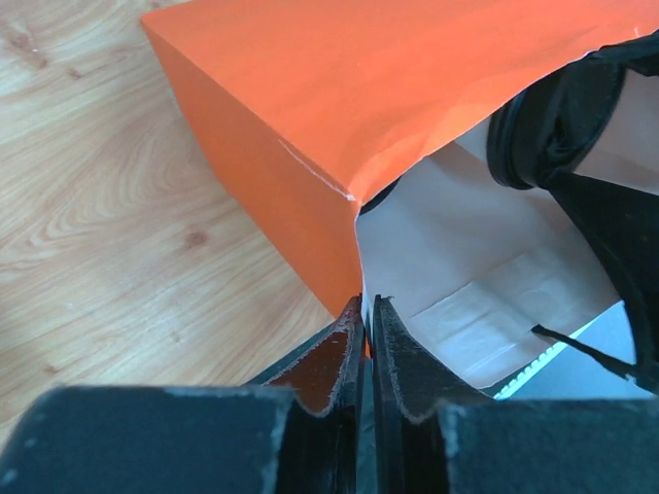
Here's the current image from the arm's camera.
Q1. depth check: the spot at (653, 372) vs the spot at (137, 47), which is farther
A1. spot at (137, 47)

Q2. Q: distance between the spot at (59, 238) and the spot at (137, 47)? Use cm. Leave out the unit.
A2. 14.9

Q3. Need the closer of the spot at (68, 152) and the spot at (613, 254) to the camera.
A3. spot at (613, 254)

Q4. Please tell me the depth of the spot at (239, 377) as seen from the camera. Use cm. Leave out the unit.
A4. 35.8

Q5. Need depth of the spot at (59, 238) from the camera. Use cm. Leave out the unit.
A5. 32.8

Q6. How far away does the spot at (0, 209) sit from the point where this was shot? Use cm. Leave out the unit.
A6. 32.0

